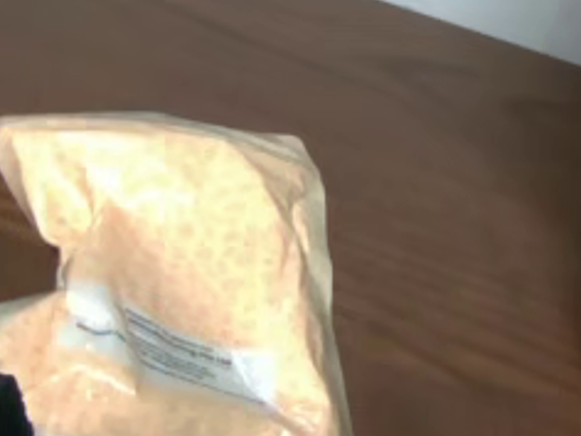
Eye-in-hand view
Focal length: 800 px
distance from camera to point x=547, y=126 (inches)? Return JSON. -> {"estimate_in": 19.9}
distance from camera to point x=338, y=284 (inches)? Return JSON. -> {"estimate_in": 14.1}
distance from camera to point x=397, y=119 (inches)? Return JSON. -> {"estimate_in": 18.6}
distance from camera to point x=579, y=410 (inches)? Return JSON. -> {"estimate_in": 12.8}
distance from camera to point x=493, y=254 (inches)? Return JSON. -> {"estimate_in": 15.5}
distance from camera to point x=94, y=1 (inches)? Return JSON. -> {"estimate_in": 19.9}
